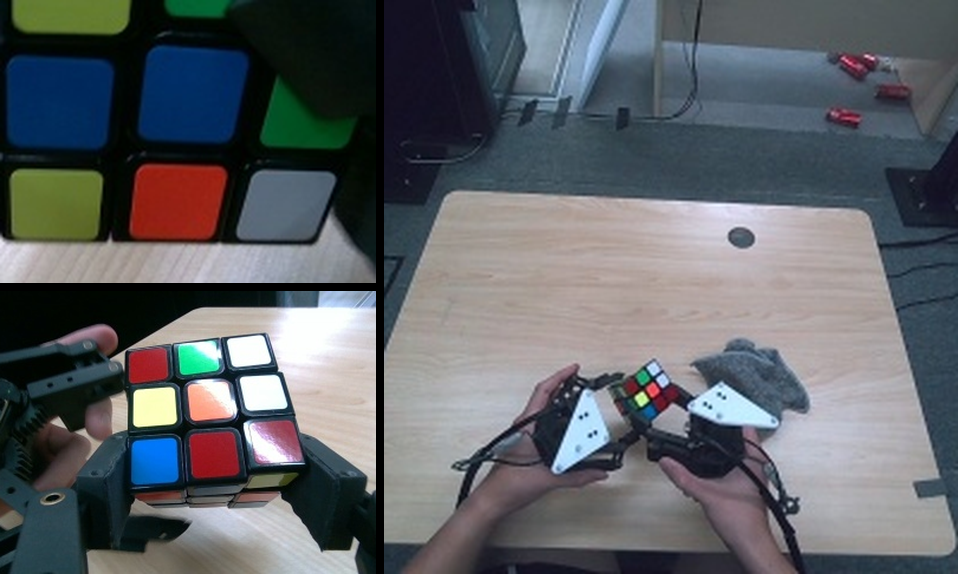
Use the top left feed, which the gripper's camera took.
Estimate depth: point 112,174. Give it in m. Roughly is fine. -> 0.09 meters
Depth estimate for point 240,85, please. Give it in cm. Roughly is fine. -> 8 centimeters
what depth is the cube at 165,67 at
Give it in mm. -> 81 millimeters
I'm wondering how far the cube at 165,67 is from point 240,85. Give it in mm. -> 13 millimeters
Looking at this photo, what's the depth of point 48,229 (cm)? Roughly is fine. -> 9 centimeters
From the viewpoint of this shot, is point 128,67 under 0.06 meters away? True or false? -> False
